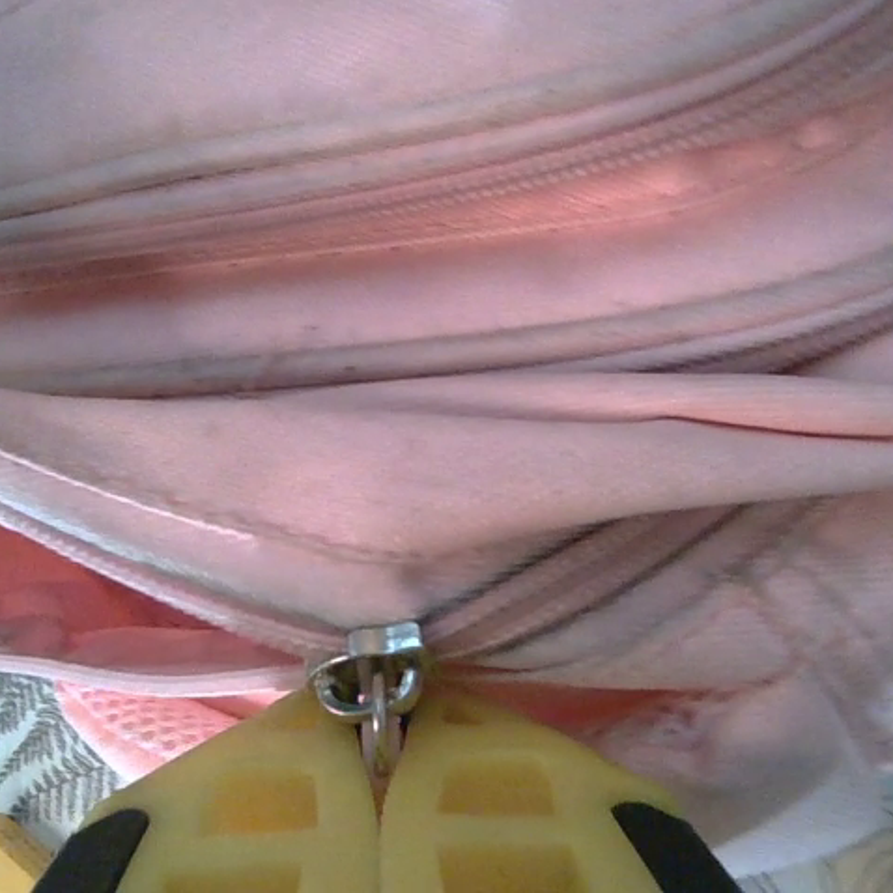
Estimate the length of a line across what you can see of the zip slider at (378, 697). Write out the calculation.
True span ≈ 1.0 cm
Endpoints: (346, 720), (427, 663)
Span in the image = √((427 - 346)² + (720 - 663)²) = 99 px
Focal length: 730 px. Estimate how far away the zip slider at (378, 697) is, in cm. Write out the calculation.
Distance from the camera = focal length × true span / span in the image = 730 × 1.0 / 99 = 7.4 cm
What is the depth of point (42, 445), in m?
0.079
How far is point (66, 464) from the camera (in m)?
0.077
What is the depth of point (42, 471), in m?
0.078
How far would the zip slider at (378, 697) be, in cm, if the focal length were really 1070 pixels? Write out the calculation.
Distance from the camera = focal length × true span / span in the image = 1070 × 1.0 / 99 = 10.8 cm
